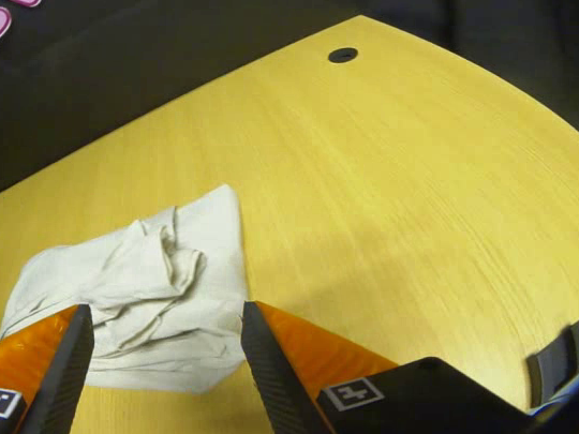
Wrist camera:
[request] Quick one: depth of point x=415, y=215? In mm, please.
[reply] 332 millimeters
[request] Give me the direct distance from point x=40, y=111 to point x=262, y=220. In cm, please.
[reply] 51.0 centimeters
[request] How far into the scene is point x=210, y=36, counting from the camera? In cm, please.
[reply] 55.9 centimeters
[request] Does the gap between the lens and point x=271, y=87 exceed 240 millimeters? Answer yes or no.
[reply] Yes
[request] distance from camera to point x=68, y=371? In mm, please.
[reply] 90 millimeters
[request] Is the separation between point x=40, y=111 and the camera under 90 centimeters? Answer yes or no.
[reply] Yes
